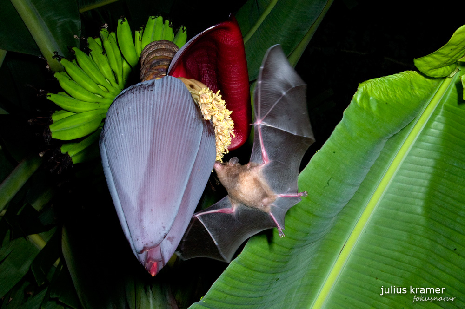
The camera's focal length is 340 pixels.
<question>What's farther from the viewpoint: the flying bat @ <262, 171> or the green banana @ <75, 103>? Reply in plain English.</question>
<answer>The green banana is the more distant one.</answer>
<question>What distance separates the banana bunch from the camera? Round it. Reply in plain English.</question>
<answer>I'd estimate 39 centimeters.</answer>
<question>Measure the straight-line distance from the banana bunch @ <100, 82> to the flying bat @ <262, 171>. Round it. Reply in plain English.</question>
<answer>Roughly 22 centimeters.</answer>
<question>20 centimeters: is the red bract farther than that from the camera? Write 1 for yes and 0 for no.</question>
<answer>1</answer>
<question>What is the distance between the green banana @ <75, 103> and the red bract @ <220, 71>, measured point to point? Round it. Reply in plain English.</question>
<answer>Around 17 centimeters.</answer>
<question>Tell me if the surface at <286, 3> is farther away than the surface at <151, 67>. Write 1 for yes and 0 for no.</question>
<answer>1</answer>
<question>The surface at <391, 110>: less than 14 centimeters from camera? Write 1 for yes and 0 for no.</question>
<answer>0</answer>
